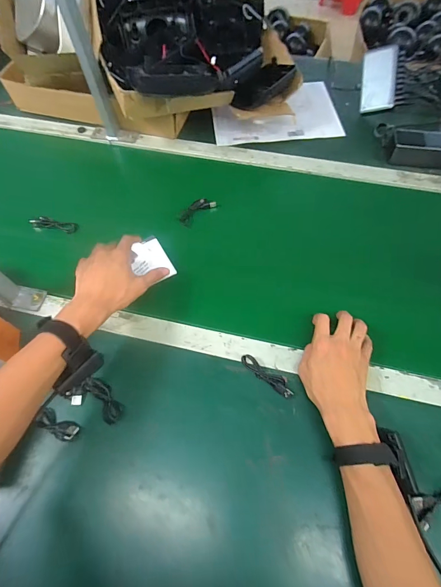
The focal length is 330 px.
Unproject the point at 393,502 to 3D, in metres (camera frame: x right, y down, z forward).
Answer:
(0.192, 0.232, 0.364)

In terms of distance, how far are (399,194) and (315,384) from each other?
575 millimetres

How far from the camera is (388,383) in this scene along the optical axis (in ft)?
1.579

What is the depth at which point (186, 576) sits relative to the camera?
38.8 cm

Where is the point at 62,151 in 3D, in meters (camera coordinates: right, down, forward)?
(-0.363, -0.328, 0.757)

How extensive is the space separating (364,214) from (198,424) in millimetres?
688

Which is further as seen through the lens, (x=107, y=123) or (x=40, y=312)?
(x=107, y=123)

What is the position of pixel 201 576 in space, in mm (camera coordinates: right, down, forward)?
(-22, 335, 388)

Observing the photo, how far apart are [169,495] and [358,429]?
25.3 cm

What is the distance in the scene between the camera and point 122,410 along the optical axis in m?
0.468

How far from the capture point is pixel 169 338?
20.61 inches

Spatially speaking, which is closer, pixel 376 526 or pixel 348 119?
pixel 376 526

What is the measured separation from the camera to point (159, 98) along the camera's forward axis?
2.062ft

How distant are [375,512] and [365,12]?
6.633 feet

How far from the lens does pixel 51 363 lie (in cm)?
37.0

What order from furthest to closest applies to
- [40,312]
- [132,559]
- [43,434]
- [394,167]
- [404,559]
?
[394,167]
[40,312]
[43,434]
[132,559]
[404,559]

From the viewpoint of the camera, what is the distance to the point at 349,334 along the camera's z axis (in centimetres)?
47.7

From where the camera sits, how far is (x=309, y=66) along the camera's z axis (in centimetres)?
91.4

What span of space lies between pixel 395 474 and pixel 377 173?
570 millimetres

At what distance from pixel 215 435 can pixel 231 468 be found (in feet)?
0.154

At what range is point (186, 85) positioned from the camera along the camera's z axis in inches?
24.63

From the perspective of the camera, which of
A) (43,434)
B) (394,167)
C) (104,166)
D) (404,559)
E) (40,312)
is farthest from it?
(104,166)

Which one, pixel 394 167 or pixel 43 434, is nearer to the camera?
pixel 43 434
